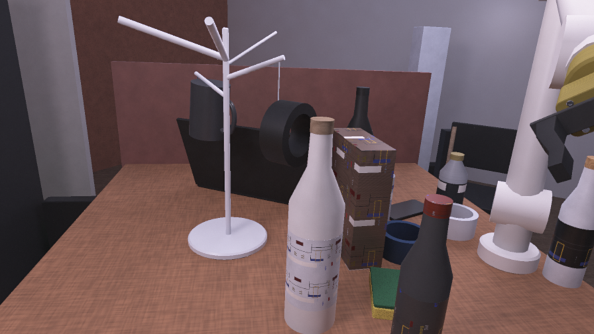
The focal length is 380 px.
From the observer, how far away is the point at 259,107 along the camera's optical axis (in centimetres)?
120.4

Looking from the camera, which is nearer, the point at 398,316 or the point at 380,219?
the point at 398,316

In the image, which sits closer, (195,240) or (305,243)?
(305,243)

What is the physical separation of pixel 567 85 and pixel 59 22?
2385 millimetres

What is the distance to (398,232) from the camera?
2.579 feet

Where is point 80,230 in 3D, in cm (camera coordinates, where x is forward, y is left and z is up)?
(78.6, 45.0, -13.2)

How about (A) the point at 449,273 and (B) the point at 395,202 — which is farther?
(B) the point at 395,202

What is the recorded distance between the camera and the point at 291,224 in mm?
502

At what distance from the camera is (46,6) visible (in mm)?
2002

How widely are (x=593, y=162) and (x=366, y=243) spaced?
391mm

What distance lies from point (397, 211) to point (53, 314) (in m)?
0.72

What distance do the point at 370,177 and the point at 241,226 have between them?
12.29 inches

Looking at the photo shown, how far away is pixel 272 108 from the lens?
63.4cm

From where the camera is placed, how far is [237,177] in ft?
3.17

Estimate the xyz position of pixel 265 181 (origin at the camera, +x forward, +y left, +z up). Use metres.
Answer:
(0.936, 0.078, -0.037)

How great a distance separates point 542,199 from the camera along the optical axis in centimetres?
66.8

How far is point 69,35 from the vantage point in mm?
2061
